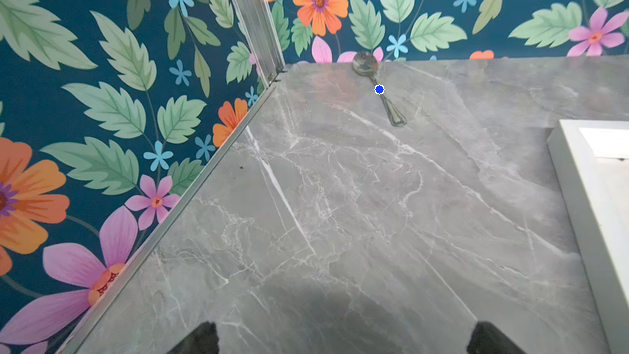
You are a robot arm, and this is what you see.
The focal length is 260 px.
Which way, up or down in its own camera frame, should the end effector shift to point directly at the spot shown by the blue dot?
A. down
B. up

B

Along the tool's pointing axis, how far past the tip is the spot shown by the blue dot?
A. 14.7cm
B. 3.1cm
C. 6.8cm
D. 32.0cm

D

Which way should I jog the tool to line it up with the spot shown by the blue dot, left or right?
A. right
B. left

A

